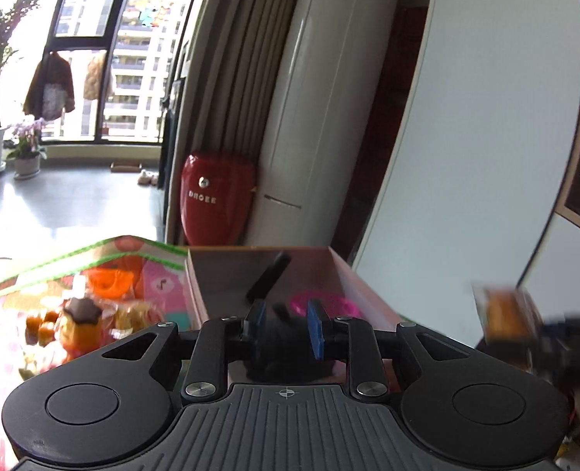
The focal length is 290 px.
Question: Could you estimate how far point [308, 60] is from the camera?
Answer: around 0.782 m

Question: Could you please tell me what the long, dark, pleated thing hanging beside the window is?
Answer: A curtain

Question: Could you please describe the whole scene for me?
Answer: A black two-jawed gripper reaches toward an open box with dark and bright pink items inside, set on a surface with a colourful patterned covering. To the left of the box is a cluster of orange, red and yellowish items, and a blurry orange and dark shape is at the right edge. Behind are a shiny red rounded object, a dark curtain, pale panels and a bright window with a building outside.

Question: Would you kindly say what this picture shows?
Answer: It shows a black gripper over an open box of items in a room, with a patterned cloth, a curtain and a bright window behind.

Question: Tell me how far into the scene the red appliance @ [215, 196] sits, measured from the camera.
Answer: around 0.888 m

